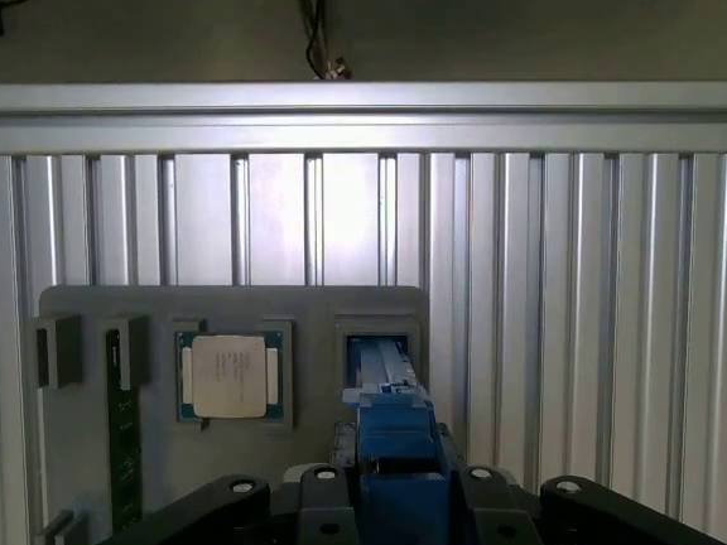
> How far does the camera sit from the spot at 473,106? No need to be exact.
266mm
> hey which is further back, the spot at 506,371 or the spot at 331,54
the spot at 331,54
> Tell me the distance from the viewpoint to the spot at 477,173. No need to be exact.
268mm
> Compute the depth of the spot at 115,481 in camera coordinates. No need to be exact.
239mm
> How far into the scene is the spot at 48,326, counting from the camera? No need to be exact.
236mm
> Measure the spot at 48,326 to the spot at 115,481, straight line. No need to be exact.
83mm
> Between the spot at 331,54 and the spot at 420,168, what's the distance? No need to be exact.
908mm
